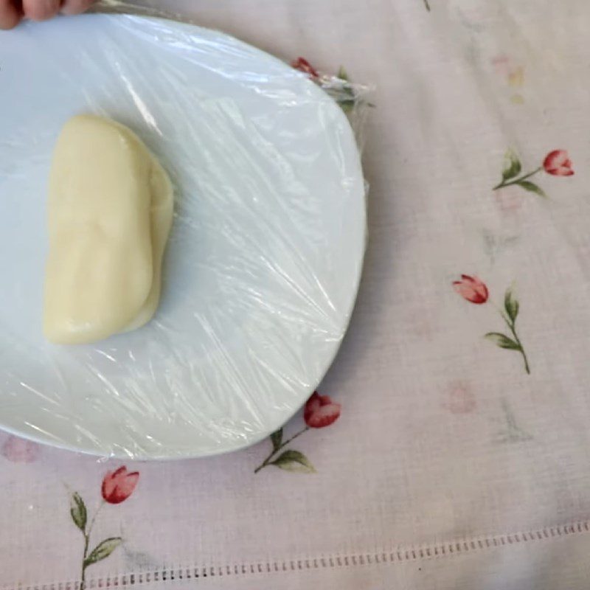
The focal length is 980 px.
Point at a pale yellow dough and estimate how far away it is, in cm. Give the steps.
Location: (103, 233)
Opposite edges: (96, 339), (110, 120)
Span in pixels = √((110 - 96)² + (339 - 120)²) = 219 px
True span ≈ 12.0 cm
Distance = focal length · true span / span in pixels = 980 · 12.0 / 219 = 53.7 cm
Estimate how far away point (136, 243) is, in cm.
53.4
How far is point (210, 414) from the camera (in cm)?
51.9
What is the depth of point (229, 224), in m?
0.569
